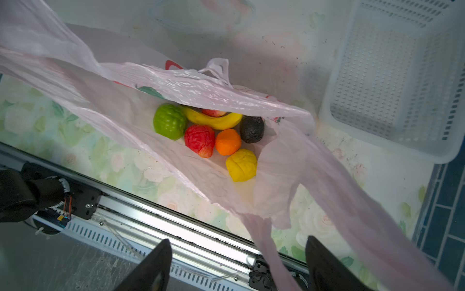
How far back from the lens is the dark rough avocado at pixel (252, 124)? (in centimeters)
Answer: 34.2
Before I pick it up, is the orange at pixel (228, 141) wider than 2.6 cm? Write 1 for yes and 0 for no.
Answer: 1
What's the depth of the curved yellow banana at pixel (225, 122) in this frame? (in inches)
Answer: 13.7
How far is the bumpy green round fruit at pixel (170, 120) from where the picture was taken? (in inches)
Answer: 12.7
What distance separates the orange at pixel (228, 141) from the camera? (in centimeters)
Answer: 33.7
